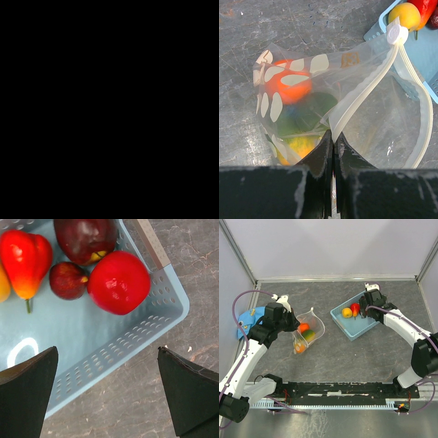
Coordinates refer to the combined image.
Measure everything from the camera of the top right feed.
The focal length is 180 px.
Prompt: Of point (260, 60) and point (394, 49), which has the smaller depth?
Response: Point (394, 49)

Prompt: Could you check which is nearer to the camera, point (390, 90) or point (289, 195)?
Response: Point (289, 195)

Prompt: what depth is point (434, 139) at
(Unit: millimetres)
Response: Roughly 435 mm

Prompt: What's the distance to point (264, 59) from the camera position (millimetres)?
Response: Roughly 316 mm

Prompt: distance camera point (389, 40)
(Unit: millimetres)
Response: Roughly 143 mm

Prompt: Give the 3D distance separating point (260, 60) and point (289, 195). (Unit: millimetres)
Response: Roughly 323 mm

